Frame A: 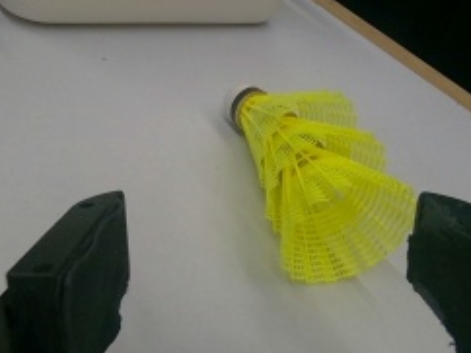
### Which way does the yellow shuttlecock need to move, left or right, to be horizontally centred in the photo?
left

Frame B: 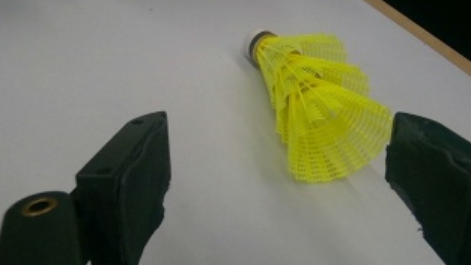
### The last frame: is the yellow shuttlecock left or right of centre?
right

